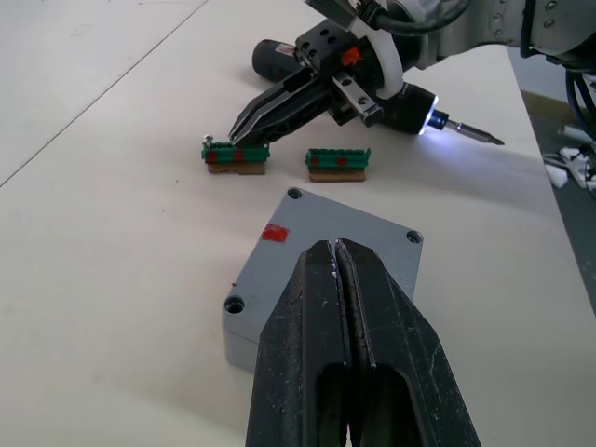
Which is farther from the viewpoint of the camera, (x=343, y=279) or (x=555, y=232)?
(x=555, y=232)

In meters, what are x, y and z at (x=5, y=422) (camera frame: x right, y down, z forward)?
(-0.116, 0.079, 0.143)

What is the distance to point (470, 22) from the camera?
22.9cm

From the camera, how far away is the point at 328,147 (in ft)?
0.919

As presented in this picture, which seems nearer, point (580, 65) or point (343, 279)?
point (343, 279)

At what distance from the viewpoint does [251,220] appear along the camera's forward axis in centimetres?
23.0

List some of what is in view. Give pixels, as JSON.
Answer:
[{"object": "flat grey lid", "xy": [340, 233]}]

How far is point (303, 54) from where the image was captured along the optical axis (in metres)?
0.246

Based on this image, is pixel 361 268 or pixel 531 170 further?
pixel 531 170

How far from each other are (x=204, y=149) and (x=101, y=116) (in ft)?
0.312

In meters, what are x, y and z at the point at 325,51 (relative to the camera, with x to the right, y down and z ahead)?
(0.017, -0.108, 0.229)

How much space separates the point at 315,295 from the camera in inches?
2.70

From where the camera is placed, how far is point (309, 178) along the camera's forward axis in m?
0.257

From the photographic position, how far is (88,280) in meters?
0.185

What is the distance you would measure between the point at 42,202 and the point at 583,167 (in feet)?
5.196

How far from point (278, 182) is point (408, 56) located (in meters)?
0.122

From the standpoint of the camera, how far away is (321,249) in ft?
0.288

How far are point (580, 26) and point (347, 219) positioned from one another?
18.9 centimetres
